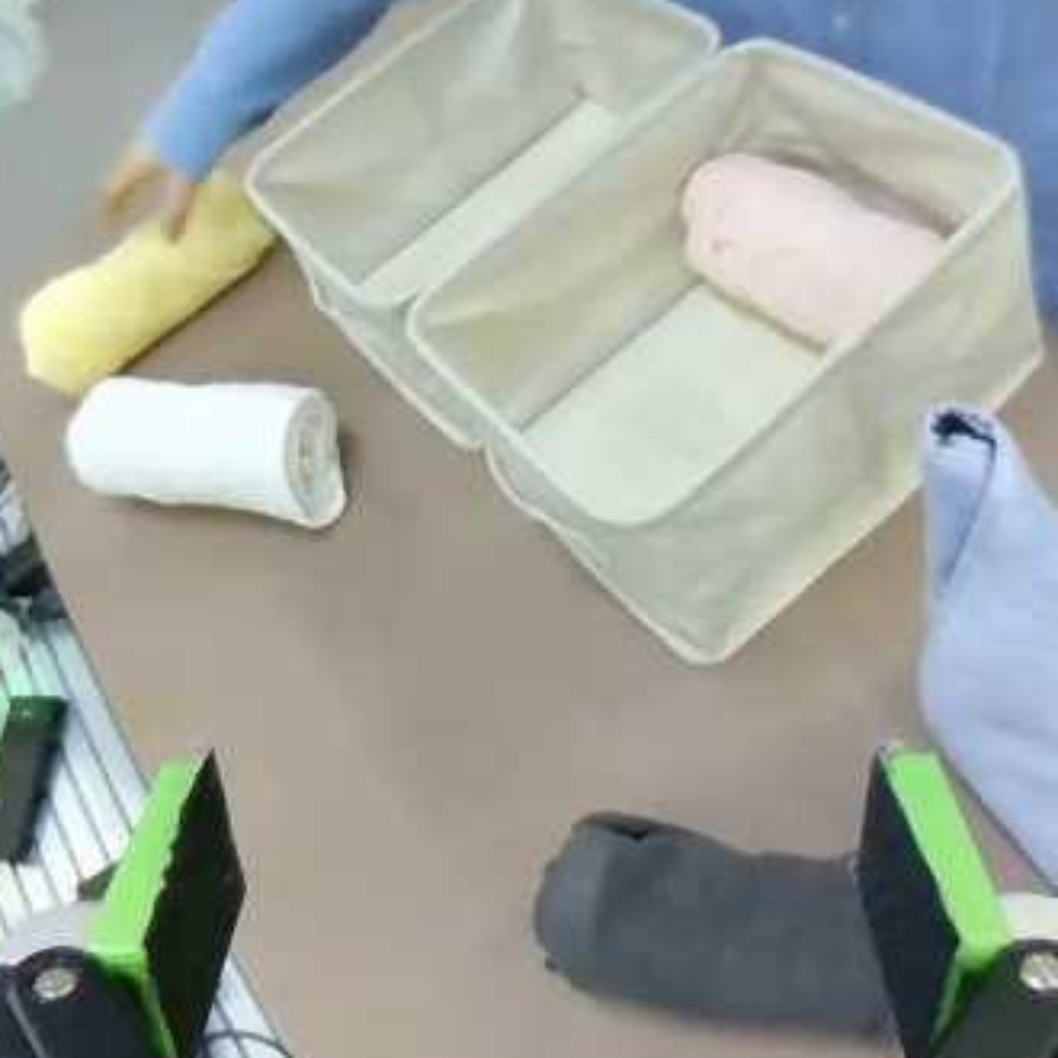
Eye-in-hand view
Reading this photo left to right like a line of text, which comes first, the white roll at [216, 447] or the pink roll at [780, 238]?
A. the white roll B. the pink roll
Answer: A
Would shoving the pink roll at [780, 238] leftward bring it closer to the middle of the picture?
A. no B. yes
Answer: B
